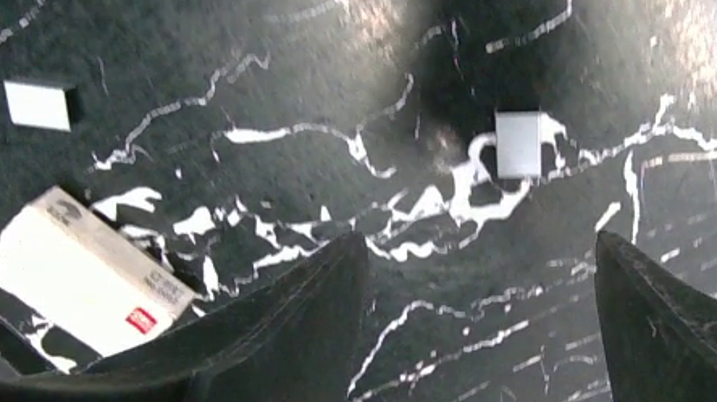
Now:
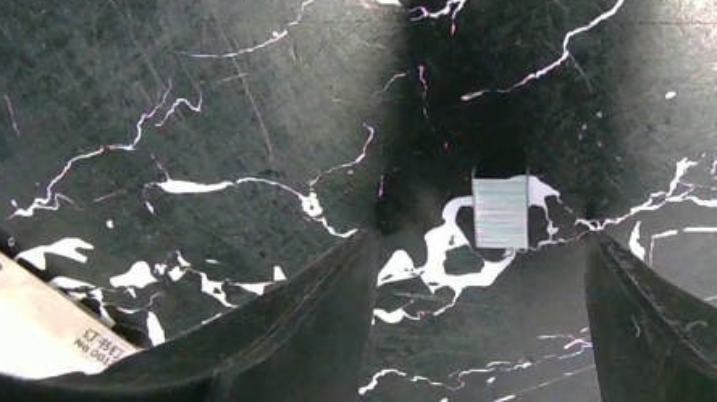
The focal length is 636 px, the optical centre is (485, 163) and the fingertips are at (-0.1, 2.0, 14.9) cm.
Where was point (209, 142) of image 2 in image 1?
[272, 95]
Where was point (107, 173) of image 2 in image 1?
[181, 126]
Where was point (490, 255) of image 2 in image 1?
[508, 187]
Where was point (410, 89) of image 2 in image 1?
[445, 43]
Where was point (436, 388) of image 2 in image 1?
[460, 319]
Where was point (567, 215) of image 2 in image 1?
[572, 148]
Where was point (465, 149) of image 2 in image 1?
[489, 93]
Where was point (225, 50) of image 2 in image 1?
[292, 14]
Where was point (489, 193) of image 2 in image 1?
[508, 132]
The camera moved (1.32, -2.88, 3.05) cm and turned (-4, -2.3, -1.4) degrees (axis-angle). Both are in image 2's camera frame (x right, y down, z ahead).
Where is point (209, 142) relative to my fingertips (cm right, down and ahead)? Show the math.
Same point in image 1: (272, 95)
Lens distortion: small
Corrected for the turn = (272, 95) rotated by (4, 2.3, 1.4) degrees = (300, 46)
Shift in y = 46 - 142 = -96 px
Pixels from centre = 46 - 163 = -117 px
Depth = (focal length × move down - pixels from centre × move ahead) / shift = (636 × (-2.88) - (-117) × 3.05) / (-96) = (-1831.68 - (-356.85)) / (-96) = -1474.83 / (-96) = 15.4 cm
Right of the camera = (x - centre x) × depth / focal length = (209 - 485) × 15.4 / 636 = -6.7 cm
Down from the camera = (y - centre y) × depth / focal length = (142 - 163) × 15.4 / 636 = -0.5 cm
From the fingertips = (right, down, depth) - fingertips = (-6.7, -0.5, 15.4) - (-0.1, 2.0, 14.9) = (-6.6, -2.5, 0.5) cm
Would closing now pinch that exact spot? no
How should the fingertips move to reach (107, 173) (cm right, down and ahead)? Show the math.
Same point in image 1: (181, 126)
Lens distortion: small
Corrected for the turn = (181, 126) rotated by (4, 2.3, 1.4) degrees = (211, 75)
Shift in x = 211 - 107 = 104 px
Pixels from centre = 211 - 485 = -274 px
Depth = (focal length × move right - pixels from centre × move ahead) / shift = (636 × 1.32 - (-274) × 3.05) / 104 = (839.52 - (-835.7)) / 104 = 1675.22 / 104 = 16.1 cm
Right of the camera = (x - centre x) × depth / focal length = (107 - 485) × 16.1 / 636 = -9.6 cm
Down from the camera = (y - centre y) × depth / focal length = (173 - 163) × 16.1 / 636 = 0.3 cm
From the fingertips = (right, down, depth) - fingertips = (-9.6, 0.3, 16.1) - (-0.1, 2.0, 14.9) = (-9.5, -1.7, 1.2) cm
Would closing now pinch that exact spot? no
